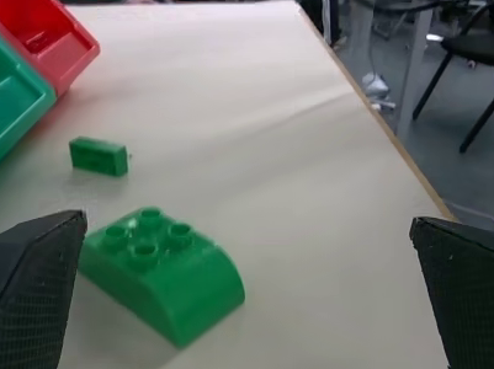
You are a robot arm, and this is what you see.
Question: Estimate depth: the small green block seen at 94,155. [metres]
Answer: 0.261

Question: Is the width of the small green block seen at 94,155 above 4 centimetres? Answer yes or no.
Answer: no

